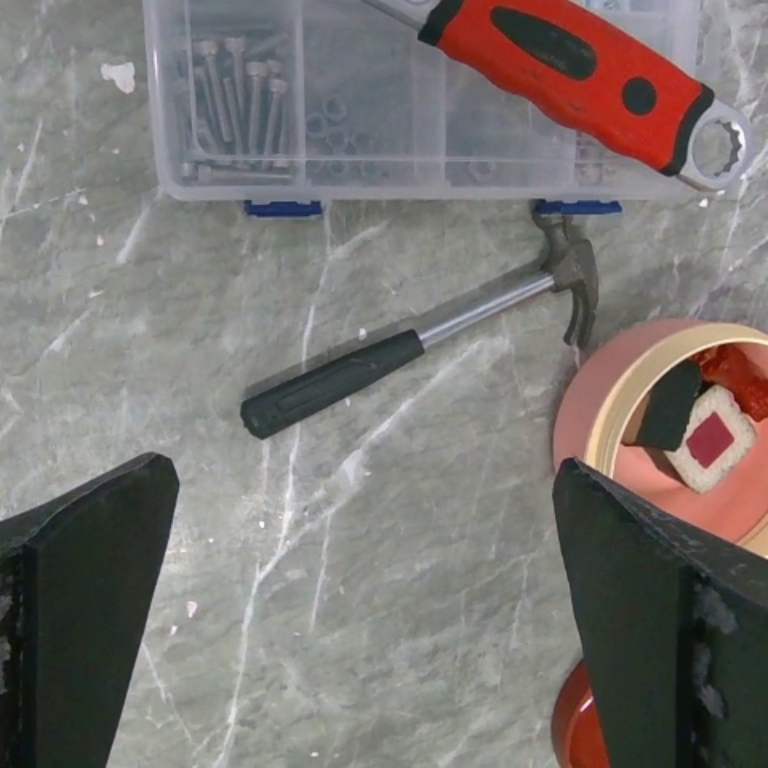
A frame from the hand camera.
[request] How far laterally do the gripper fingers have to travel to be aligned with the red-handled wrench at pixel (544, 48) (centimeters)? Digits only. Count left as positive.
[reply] -6
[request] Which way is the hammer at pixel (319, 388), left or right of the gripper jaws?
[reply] left
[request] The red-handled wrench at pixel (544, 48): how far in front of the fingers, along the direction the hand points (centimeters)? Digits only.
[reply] 15
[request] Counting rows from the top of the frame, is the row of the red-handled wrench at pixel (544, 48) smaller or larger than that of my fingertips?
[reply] Smaller.
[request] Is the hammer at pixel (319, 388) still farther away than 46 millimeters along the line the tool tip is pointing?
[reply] Yes.
